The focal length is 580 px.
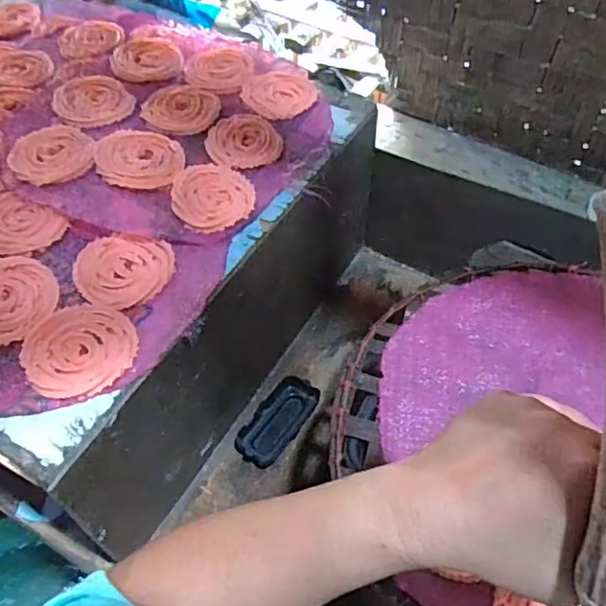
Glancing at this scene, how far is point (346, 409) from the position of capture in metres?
0.467

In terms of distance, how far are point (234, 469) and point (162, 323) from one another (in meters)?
0.251

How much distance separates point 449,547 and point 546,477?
5.1 cm

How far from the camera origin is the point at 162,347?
0.470 m

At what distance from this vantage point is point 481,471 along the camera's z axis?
0.247 meters

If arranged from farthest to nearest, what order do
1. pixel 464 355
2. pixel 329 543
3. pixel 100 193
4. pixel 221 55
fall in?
1. pixel 221 55
2. pixel 100 193
3. pixel 464 355
4. pixel 329 543

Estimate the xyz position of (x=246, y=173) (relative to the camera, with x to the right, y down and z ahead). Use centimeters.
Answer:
(-5.7, -13.3, 59.3)

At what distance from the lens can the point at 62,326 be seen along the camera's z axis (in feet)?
1.553

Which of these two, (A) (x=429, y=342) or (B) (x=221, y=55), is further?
(B) (x=221, y=55)

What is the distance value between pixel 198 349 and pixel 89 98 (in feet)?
1.066

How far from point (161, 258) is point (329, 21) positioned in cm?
68.3

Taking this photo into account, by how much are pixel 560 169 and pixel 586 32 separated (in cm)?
19.4

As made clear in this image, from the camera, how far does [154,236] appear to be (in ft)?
1.748

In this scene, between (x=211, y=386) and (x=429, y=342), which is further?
(x=211, y=386)

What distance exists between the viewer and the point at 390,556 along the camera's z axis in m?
0.254

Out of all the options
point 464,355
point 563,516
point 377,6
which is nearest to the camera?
point 563,516

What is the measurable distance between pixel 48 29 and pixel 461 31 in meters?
0.537

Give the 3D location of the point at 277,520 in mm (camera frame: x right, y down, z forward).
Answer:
(-12, 106, 282)

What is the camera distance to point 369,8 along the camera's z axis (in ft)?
2.693

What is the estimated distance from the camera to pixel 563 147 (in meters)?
0.790

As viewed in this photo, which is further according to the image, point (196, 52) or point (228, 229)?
point (196, 52)

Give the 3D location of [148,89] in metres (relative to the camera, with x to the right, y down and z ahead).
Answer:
(-0.176, -0.242, 0.656)

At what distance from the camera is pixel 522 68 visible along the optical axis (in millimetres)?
747
